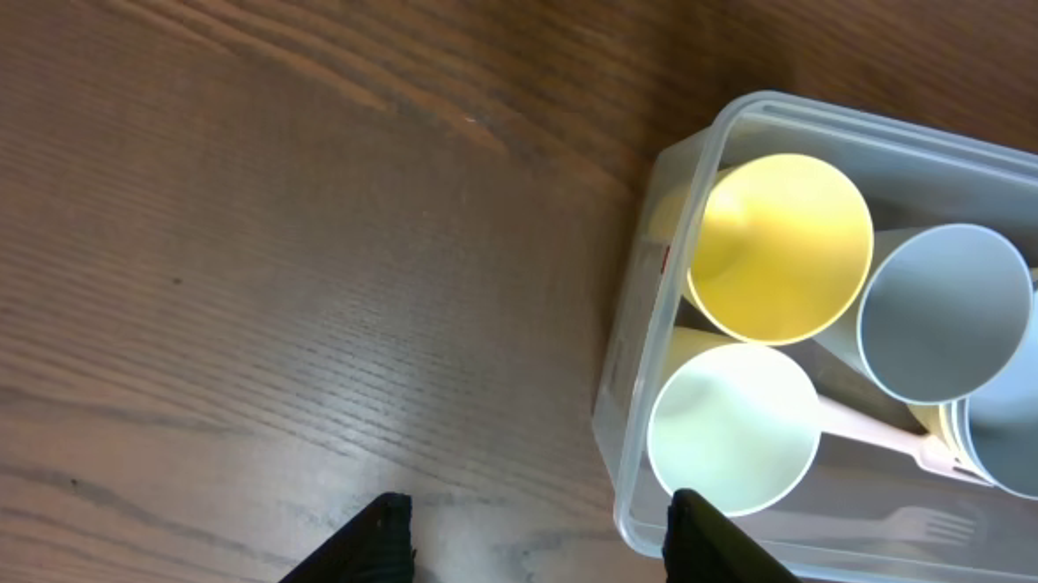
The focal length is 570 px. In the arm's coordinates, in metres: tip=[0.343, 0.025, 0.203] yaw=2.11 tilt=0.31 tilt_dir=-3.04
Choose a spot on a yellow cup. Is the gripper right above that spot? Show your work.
Yellow cup: pixel (786, 235)
Where the gripper would land: (472, 311)
Error right in the image ≈ 0.146 m
Error up in the image ≈ 0.042 m
Image right, in the arm's axes = (cos(yaw), sin(yaw)) = (cos(2.11), sin(2.11)) = (-0.513, 0.858)
Image up, in the arm's axes = (-sin(yaw), cos(yaw)) = (-0.858, -0.513)
Move = error right * image right + error up * image up = 0.146 * (-0.513, 0.858) + 0.042 * (-0.858, -0.513) = (-0.111, 0.104) m
Target = tip + move = (0.343, 0.025) + (-0.111, 0.104) = (0.232, 0.129) m
Length of the move = sqrt((-0.111)^2 + 0.104^2) = 0.152 m
Lined up (within 0.02 m)? 0.152 >= 0.02, so no
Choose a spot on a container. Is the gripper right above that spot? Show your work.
Container: pixel (880, 525)
Where the gripper would land: (472, 311)
Error right in the image ≈ 0.257 m
Error up in the image ≈ -0.142 m
Image right, in the arm's axes = (cos(yaw), sin(yaw)) = (cos(2.11), sin(2.11)) = (-0.513, 0.858)
Image up, in the arm's axes = (-sin(yaw), cos(yaw)) = (-0.858, -0.513)
Move = error right * image right + error up * image up = 0.257 * (-0.513, 0.858) + (-0.142) * (-0.858, -0.513) = (-0.010, 0.293) m
Target = tip + move = (0.343, 0.025) + (-0.010, 0.293) = (0.333, 0.318) m
Length of the move = sqrt((-0.010)^2 + 0.293^2) = 0.293 m
Lined up (within 0.02 m)? 0.293 >= 0.02, so no
